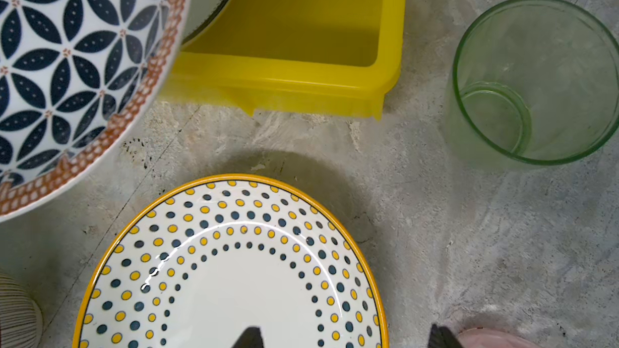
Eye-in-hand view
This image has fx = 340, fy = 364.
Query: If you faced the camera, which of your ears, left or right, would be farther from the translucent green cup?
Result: right
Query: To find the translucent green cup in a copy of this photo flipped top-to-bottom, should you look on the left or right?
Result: right
